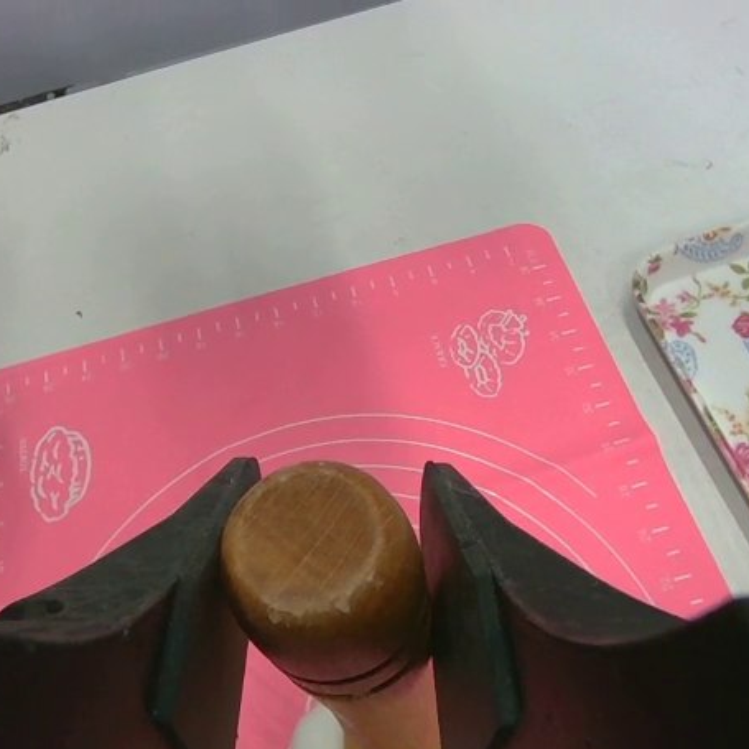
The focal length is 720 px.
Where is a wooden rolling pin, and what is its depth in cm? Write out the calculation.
Pixel: (321, 555)
Edges: (250, 637), (428, 606)
Span in the image = sqrt((428 - 250)^2 + (637 - 606)^2) = 181 px
Physical span ≈ 2.5 cm
Depth = focal length * physical span / span in the image = 720 * 2.5 / 181 = 9.9 cm
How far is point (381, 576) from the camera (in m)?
0.093
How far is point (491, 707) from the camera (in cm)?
7.3
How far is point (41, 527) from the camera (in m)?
0.312
